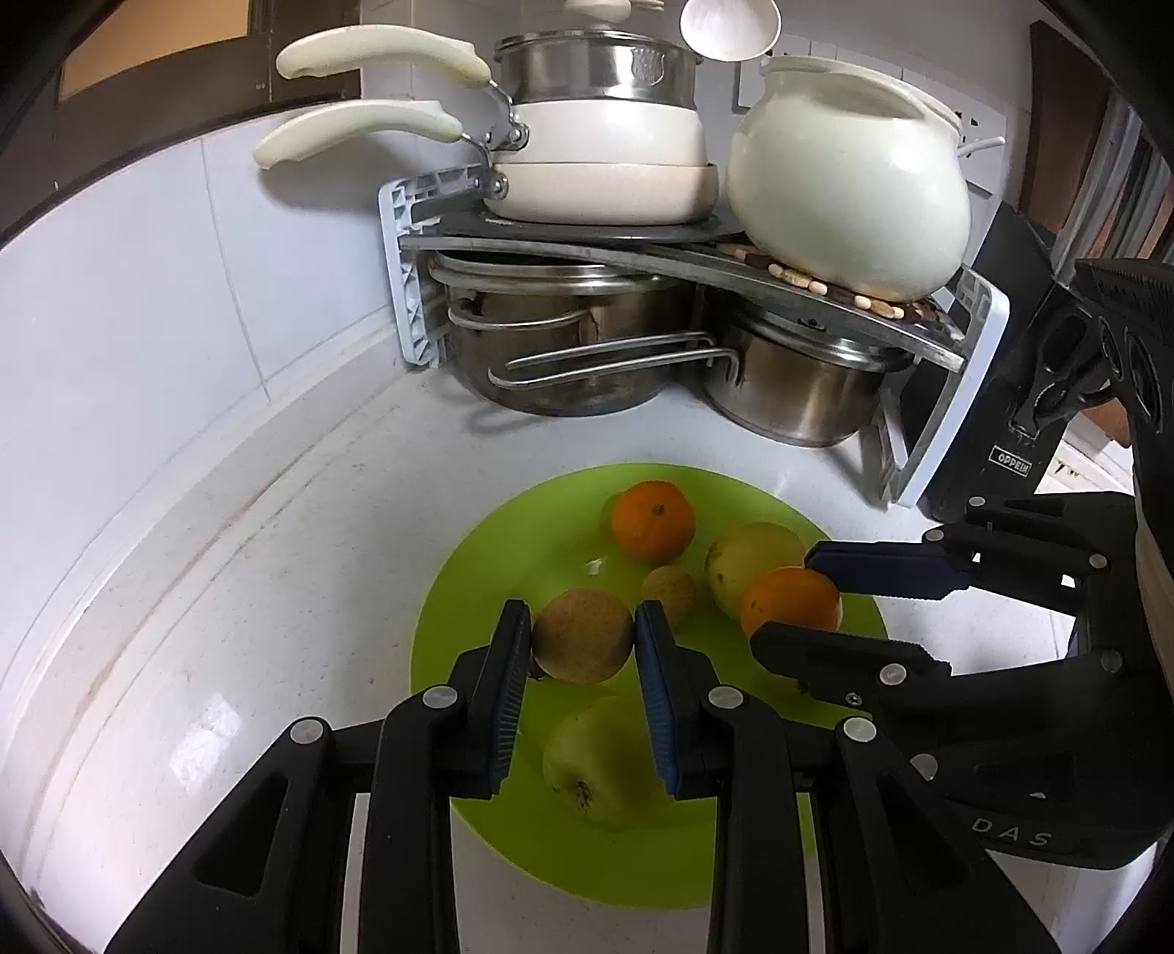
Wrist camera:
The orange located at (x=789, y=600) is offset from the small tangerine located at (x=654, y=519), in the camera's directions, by 0.034 metres right, 0.023 metres down and 0.072 metres back.
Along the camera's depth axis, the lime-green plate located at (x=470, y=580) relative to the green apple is farther.
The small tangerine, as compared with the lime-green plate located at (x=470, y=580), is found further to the right in the image.
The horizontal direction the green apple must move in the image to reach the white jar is right.
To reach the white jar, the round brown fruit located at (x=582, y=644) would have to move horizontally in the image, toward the right.
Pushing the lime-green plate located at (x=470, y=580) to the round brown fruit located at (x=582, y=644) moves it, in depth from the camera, closer
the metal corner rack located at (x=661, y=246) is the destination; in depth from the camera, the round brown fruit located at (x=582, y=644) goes farther
